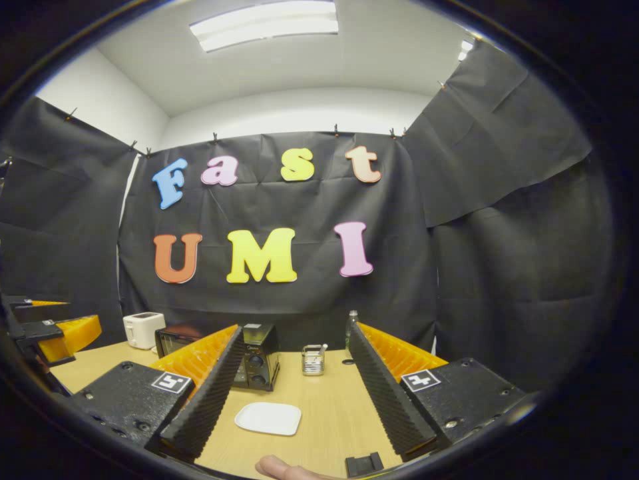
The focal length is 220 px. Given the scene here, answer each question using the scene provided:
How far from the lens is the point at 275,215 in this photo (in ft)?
3.654

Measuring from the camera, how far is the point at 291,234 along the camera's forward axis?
1084 mm

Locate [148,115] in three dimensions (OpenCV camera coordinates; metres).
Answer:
(-1.844, -1.637, 1.445)

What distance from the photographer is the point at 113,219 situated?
0.829 m

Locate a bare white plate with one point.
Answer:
(268,419)

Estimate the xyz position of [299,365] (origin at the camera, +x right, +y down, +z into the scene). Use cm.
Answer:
(-6.1, 52.7, 67.6)

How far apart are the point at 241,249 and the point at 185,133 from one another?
1.856m

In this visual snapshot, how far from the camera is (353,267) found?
3.404ft

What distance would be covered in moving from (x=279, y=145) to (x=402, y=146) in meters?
0.826

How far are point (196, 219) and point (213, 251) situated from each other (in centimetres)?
24.8

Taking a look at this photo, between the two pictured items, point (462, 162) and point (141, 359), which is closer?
point (141, 359)

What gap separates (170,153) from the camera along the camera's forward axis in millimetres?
1146

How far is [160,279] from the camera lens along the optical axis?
0.902 meters

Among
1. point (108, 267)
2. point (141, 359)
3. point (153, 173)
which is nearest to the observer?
point (141, 359)

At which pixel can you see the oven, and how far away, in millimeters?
(252, 357), 449 millimeters

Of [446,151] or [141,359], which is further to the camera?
[446,151]

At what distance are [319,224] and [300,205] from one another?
16.0 centimetres

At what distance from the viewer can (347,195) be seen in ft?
3.802

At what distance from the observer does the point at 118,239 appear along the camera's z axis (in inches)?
35.19
